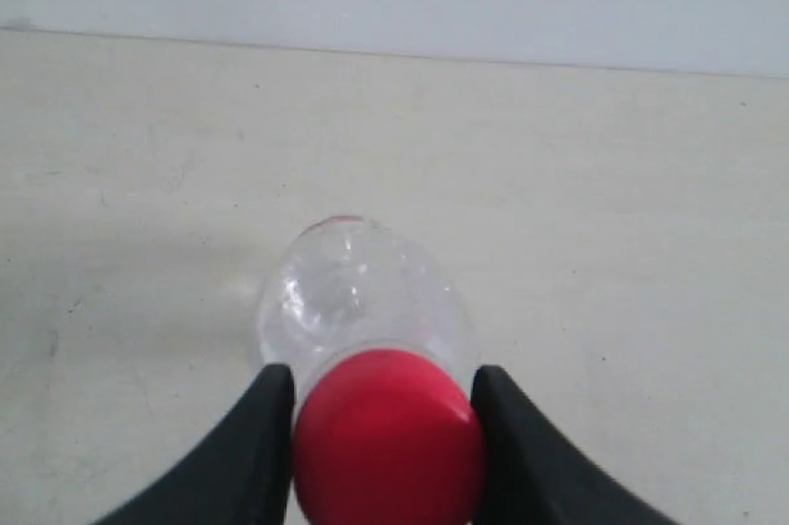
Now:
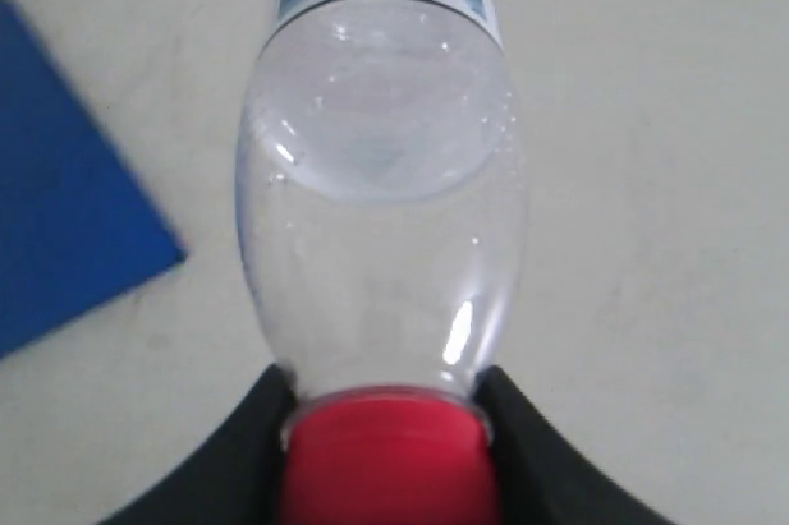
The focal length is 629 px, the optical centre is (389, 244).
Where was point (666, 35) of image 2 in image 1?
[584, 271]
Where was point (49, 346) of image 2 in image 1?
out of view
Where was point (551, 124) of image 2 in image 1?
hidden
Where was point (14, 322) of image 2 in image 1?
out of view
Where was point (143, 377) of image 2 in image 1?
out of view
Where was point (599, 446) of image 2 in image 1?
out of view
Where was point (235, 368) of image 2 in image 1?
out of view
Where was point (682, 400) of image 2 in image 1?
out of view
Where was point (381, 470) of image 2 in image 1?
on the gripper
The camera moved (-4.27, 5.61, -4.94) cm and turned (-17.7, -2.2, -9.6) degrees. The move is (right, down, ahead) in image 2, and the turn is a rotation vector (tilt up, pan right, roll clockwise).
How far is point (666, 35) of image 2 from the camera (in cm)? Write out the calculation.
Same point in image 1: (584, 271)
Lens distortion: small
Without the rotation = (584, 271) rotated by (17.7, 2.2, 9.6) degrees = (626, 109)
Shift in y = 109 − 35 = 74 px
Pixels from centre = 109 − 244 = -135 px
Depth = (focal length × move down − pixels from centre × move ahead) / shift = (629 × 5.61 − (-135) × (-4.94)) / 74 = (3528.69 − 666.9) / 74 = 2861.79 / 74 = 38.7 cm
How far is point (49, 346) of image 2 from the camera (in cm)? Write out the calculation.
Same point in image 1: out of view, so can't triangulate
Depth by eye ≈ 31.8 cm
